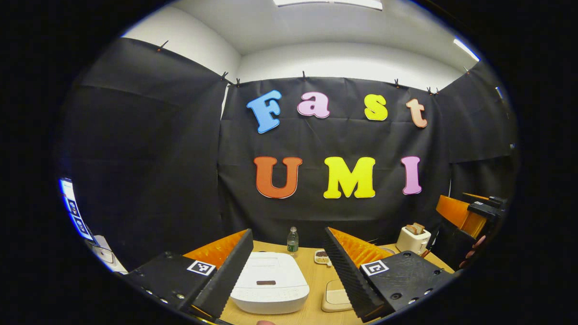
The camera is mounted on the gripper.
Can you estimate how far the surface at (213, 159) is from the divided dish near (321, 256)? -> 0.93 metres
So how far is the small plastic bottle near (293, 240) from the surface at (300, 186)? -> 0.39 metres
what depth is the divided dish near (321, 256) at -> 0.65 metres
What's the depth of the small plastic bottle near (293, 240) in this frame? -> 0.66 metres
